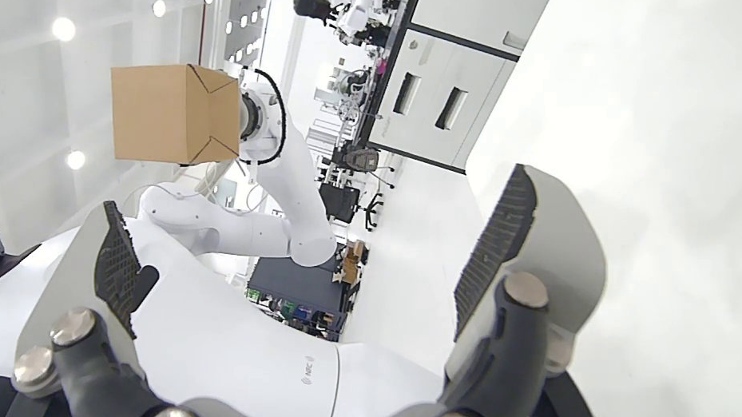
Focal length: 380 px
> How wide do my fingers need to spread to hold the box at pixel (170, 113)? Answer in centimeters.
~10.5 centimeters.
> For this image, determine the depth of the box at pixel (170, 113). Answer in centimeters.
~30.4 centimeters.
